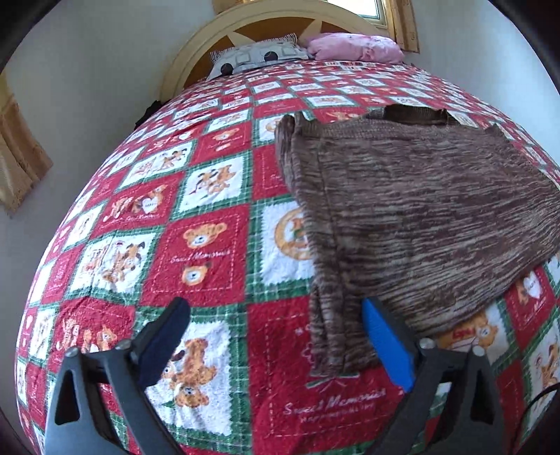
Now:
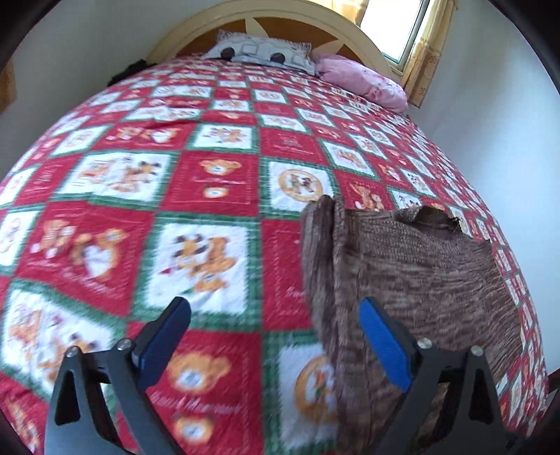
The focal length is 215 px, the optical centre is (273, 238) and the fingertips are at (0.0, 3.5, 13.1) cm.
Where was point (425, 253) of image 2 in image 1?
[402, 132]
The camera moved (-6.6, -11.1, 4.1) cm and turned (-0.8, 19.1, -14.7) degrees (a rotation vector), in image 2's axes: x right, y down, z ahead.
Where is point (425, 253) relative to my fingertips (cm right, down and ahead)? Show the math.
Match in image 1: (402, 132)
Lens distortion: large, but it mostly cancels out here
Without the rotation = (402, 132) rotated by (0.8, -19.1, 14.7) degrees = (338, 166)
Shift in x = 338 - 425 = -87 px
Pixels from centre = 338 - 273 = 65 px
Depth = (focal length * move right - pixels from centre * move ahead) / shift = (215 * (-6.6) - 65 * 4.1) / (-87) = (-1419 - 266.5) / (-87) = -1685.5 / (-87) = 19.4 cm
Right of the camera ≈ 16.8 cm
Down from the camera ≈ 1.6 cm
From the fingertips = (right, down, depth) - fingertips = (16.8, 1.6, 19.4) - (0.0, 3.5, 13.1) = (16.8, -1.9, 6.3) cm
Would closing now pinch that exact spot? no
